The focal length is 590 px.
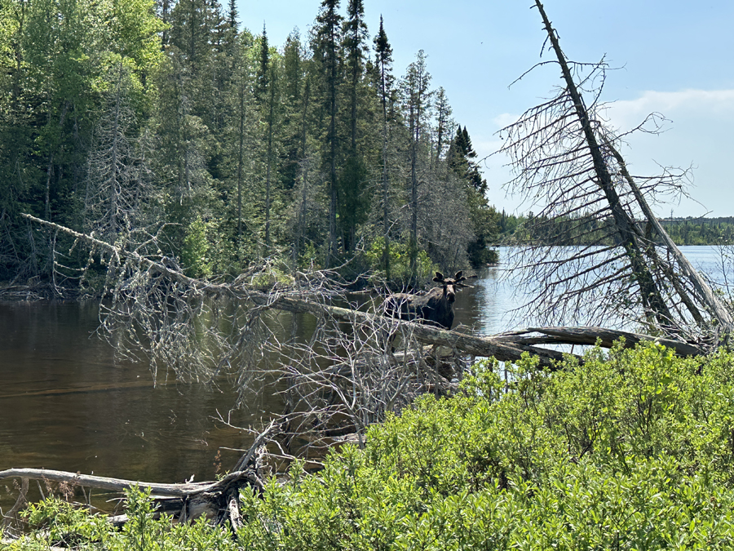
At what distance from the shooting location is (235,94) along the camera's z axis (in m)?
41.2

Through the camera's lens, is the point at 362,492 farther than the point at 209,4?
No

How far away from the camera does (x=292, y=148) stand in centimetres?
5328

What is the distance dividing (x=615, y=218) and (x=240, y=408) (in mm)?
7633

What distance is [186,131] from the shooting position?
116 feet

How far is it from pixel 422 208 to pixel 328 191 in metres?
6.79

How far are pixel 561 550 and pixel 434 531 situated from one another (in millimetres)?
412

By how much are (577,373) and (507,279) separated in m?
4.13

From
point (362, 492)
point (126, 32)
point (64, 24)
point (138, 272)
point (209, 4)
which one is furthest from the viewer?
point (209, 4)

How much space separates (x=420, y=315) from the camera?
10.9m

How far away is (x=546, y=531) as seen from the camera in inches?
75.1

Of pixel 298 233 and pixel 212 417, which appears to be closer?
pixel 212 417

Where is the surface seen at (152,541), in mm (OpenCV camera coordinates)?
(-863, 1068, 2363)

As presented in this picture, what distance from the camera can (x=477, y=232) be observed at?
56.2 metres

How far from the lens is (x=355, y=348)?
24.0 feet

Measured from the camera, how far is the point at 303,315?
2364 centimetres

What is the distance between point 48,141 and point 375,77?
21.7 metres

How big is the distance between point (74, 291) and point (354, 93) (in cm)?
2100

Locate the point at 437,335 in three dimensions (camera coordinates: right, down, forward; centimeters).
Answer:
(95, 82, 795)

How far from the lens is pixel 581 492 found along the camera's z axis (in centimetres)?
205

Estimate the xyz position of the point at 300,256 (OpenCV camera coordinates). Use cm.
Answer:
(-453, -128, 4006)

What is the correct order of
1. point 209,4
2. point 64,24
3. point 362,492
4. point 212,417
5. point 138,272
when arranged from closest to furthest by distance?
point 362,492 → point 138,272 → point 212,417 → point 64,24 → point 209,4
